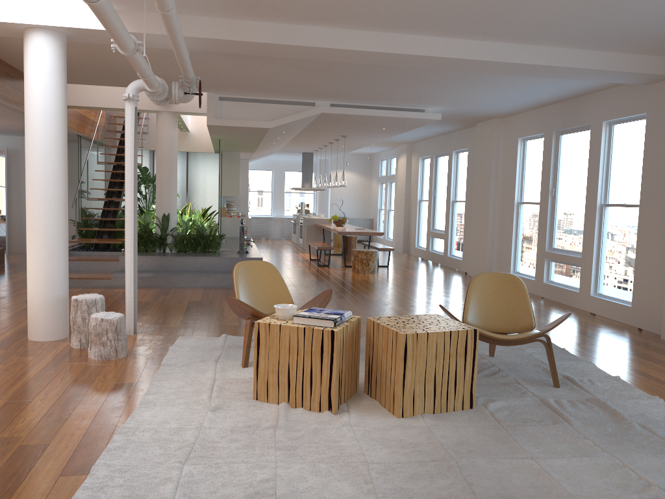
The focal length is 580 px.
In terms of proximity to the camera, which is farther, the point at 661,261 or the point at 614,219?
the point at 614,219

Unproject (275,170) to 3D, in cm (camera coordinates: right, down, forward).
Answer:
(-178, -247, 1806)

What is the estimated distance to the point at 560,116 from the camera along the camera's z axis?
25.7 feet

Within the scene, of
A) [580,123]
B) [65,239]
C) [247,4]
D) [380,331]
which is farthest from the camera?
[580,123]

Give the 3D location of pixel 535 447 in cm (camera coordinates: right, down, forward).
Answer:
(109, 106, 309)

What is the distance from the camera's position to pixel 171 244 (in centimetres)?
893

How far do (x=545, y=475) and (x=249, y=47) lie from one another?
163 inches

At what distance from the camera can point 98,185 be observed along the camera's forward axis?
11.7 m

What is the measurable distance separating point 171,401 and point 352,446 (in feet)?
4.08

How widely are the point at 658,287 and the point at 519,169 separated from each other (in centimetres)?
345

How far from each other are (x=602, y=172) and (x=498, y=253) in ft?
9.19

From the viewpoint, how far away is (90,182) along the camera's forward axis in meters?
11.0

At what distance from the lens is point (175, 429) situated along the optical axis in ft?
10.4

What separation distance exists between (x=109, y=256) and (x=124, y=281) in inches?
46.0

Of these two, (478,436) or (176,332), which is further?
(176,332)

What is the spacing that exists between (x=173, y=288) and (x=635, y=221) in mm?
5863

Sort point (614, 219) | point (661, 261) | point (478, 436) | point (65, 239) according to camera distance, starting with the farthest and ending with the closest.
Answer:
point (614, 219) → point (661, 261) → point (65, 239) → point (478, 436)

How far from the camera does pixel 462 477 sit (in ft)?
8.90

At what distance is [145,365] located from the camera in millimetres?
4352

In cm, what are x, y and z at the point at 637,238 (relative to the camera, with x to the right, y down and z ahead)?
(336, -12, 634)

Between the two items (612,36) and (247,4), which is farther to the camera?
(612,36)

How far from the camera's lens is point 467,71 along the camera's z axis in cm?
582

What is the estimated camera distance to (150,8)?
469cm
